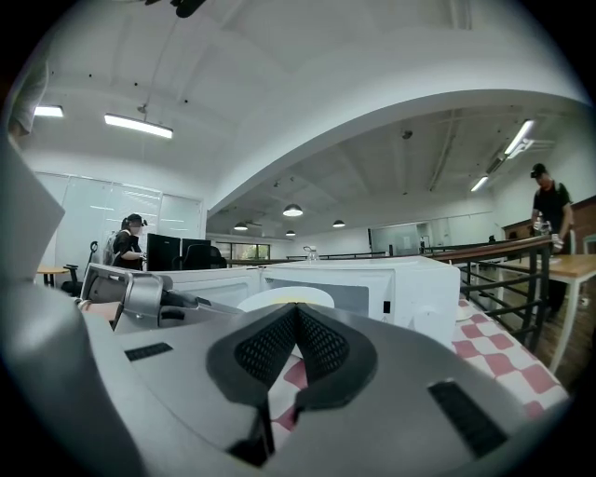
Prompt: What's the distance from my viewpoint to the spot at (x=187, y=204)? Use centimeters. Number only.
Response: 266.7

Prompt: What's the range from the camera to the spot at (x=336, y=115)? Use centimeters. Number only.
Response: 107.5

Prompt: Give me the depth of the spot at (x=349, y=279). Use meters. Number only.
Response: 0.250

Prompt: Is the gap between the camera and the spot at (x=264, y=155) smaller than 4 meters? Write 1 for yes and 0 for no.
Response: 1

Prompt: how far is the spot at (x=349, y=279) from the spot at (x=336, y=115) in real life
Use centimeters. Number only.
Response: 152.6

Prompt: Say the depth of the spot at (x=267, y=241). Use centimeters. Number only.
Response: 639.0

